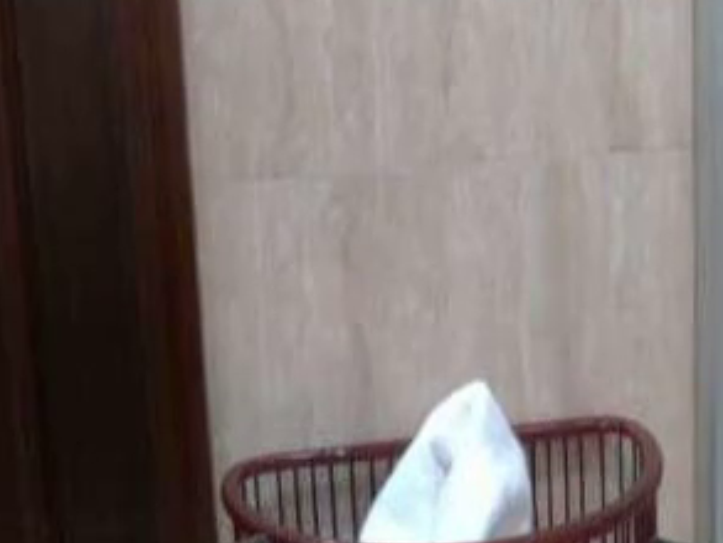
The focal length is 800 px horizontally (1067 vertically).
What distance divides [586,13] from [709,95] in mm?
129

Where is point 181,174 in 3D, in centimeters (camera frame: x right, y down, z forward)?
(-15.9, -6.4, 73.1)

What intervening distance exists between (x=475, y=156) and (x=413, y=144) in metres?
0.057

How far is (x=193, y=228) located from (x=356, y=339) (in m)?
0.165

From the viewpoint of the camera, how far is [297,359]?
74.7cm

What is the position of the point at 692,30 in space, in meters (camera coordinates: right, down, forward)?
(0.305, -0.166, 0.726)

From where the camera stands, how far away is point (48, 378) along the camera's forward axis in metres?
0.806

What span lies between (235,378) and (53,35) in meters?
0.295

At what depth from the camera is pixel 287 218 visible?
742 mm

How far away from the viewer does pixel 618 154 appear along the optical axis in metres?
0.733

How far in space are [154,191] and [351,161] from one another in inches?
6.95

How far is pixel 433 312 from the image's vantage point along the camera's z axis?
74.3cm

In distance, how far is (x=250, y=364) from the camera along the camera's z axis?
0.750m

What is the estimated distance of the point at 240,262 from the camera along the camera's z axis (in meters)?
0.746

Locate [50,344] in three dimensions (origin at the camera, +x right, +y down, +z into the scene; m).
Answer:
(-0.300, 0.053, 0.802)

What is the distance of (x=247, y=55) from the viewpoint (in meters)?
0.736

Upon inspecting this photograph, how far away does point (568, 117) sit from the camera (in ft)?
2.400

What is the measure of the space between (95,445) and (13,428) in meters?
0.080
